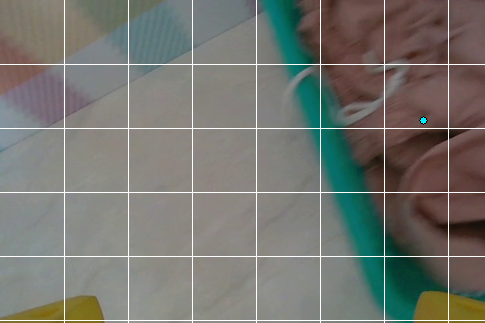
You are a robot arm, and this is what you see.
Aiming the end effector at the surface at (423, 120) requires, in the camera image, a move up.
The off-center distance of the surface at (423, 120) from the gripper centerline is five inches right.
